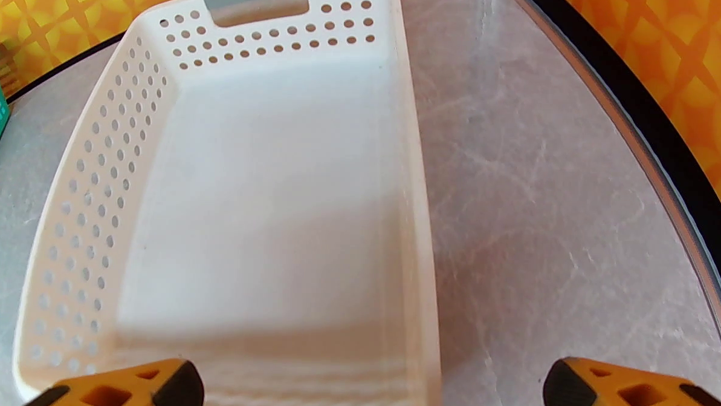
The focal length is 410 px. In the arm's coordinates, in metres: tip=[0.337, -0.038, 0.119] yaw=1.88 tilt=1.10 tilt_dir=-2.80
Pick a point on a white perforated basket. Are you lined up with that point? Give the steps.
White perforated basket: pixel (414, 144)
Spot straight below the gripper: (386, 402)
Offset right in the picture: about 0.017 m
Offset up in the picture: about 0.095 m
Picture right, in the arm's axes = (cos(yaw), sin(yaw)) = (cos(1.88), sin(1.88)) = (-0.304, 0.953)
Picture up, in the arm's axes = (-sin(yaw), cos(yaw)) = (-0.953, -0.304)
Move = offset right * picture right + offset up * picture up = 0.017 * (-0.304, 0.953) + 0.095 * (-0.953, -0.304) = (-0.096, -0.013) m
Target = tip + move = (0.337, -0.038) + (-0.096, -0.013) = (0.241, -0.051) m
Distance to move = sqrt((-0.096)^2 + (-0.013)^2) = 0.097 m
Lined up (within 0.02 m)? 0.097 >= 0.02, so no
